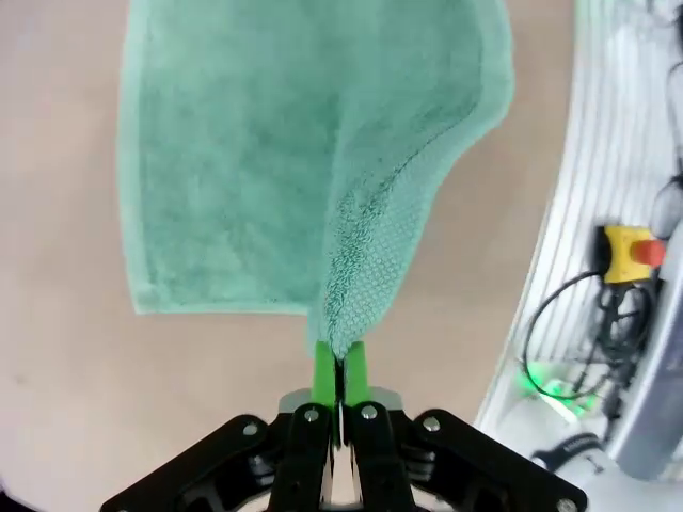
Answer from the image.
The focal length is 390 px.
**How far away from the viewer does the spot at pixel (x=196, y=418) sit?
a) 33.3 cm
b) 5.0 cm
c) 17.7 cm
d) 9.4 cm**
a) 33.3 cm

**In terms of distance to the camera, which is greater: the spot at pixel (x=233, y=126) or the spot at pixel (x=164, y=383)?
a) the spot at pixel (x=164, y=383)
b) the spot at pixel (x=233, y=126)**
a) the spot at pixel (x=164, y=383)

**How far does the spot at pixel (x=157, y=418) lie from the point of view of this shot?
a) 20.0 cm
b) 32.9 cm**
b) 32.9 cm

**What distance separates the spot at pixel (x=129, y=424) from the camera?
a) 63.6 cm
b) 32.7 cm**
b) 32.7 cm

**How far back from the lens is the spot at pixel (x=263, y=309)?
a) 67.8 cm
b) 31.3 cm**
b) 31.3 cm

**For this image, determine the depth of the spot at pixel (x=289, y=235).
a) 20.3 cm
b) 9.3 cm
c) 13.8 cm
d) 30.0 cm**
d) 30.0 cm

**Please determine how far apart the spot at pixel (x=196, y=418) and the spot at pixel (x=129, y=424) are.
a) 17.0 cm
b) 11.4 cm
c) 25.3 cm
d) 7.7 cm**
d) 7.7 cm

